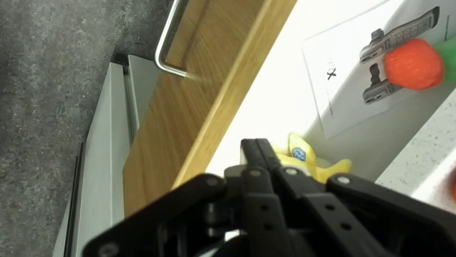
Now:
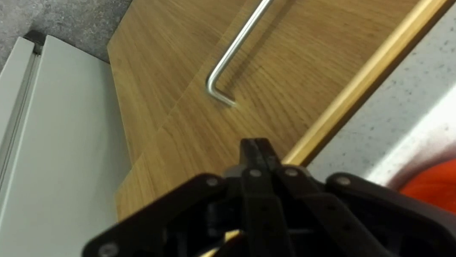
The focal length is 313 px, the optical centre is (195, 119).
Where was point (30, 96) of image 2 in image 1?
[135, 114]
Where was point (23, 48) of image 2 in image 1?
[115, 71]
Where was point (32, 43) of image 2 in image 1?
[120, 66]
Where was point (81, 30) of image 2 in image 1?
[154, 45]
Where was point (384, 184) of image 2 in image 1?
[448, 174]
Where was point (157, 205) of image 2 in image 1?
on the gripper
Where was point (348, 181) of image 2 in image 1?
on the gripper
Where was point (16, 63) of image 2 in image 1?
[117, 88]
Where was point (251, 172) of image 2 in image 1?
on the gripper
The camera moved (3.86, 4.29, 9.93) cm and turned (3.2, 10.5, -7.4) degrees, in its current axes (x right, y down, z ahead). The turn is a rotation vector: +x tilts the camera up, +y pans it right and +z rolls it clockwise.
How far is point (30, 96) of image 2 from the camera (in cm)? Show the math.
In image 1: (135, 114)
Lens distortion: small
With the camera's turn undone = (135, 114) rotated by (-3.2, -10.5, 7.4) degrees = (73, 120)
Disparity in x = 73 - 30 = 43 px
Pixels from centre = 73 - 195 = -122 px
Depth = (focal length * move right - pixels from centre * move ahead) / disparity = (313 * 3.86 - (-122) * 9.93) / 43 = (1208.18 - (-1211.46)) / 43 = 2419.64 / 43 = 56.3 cm
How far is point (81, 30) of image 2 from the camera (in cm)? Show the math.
In image 1: (154, 45)
Lens distortion: small
With the camera's turn undone = (154, 45) rotated by (-3.2, -10.5, 7.4) degrees = (104, 52)
Disparity in x = 104 - 81 = 23 px
Pixels from centre = 104 - 195 = -91 px
Depth = (focal length * move right - pixels from centre * move ahead) / disparity = (313 * 3.86 - (-91) * 9.93) / 23 = (1208.18 - (-903.63)) / 23 = 2111.81 / 23 = 91.8 cm
